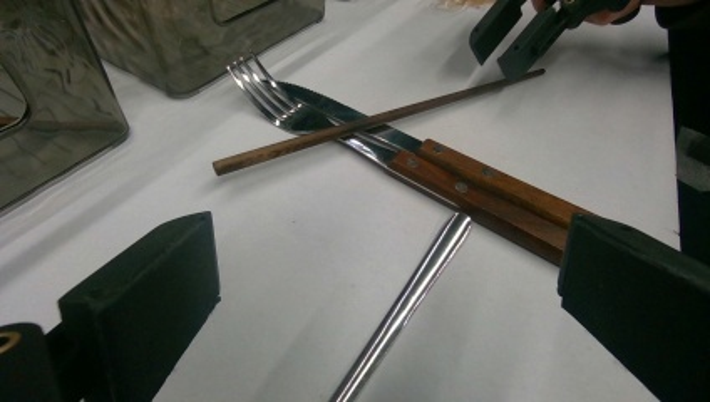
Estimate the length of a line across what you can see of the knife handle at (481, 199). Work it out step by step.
Real size ≈ 1.5 cm
Endpoints: (472, 217), (487, 189)
Apparent size = √((487 − 472)² + (217 − 189)²) = 32 px
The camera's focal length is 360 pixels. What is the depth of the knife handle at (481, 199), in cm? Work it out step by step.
Distance = focal length × real size ÷ apparent size = 360 × 1.5 ÷ 32 = 16.9 cm
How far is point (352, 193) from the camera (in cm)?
17.6
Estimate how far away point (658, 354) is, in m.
0.061
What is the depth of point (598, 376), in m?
0.132
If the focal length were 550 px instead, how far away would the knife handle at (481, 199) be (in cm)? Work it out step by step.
Distance = focal length × real size ÷ apparent size = 550 × 1.5 ÷ 32 = 25.8 cm
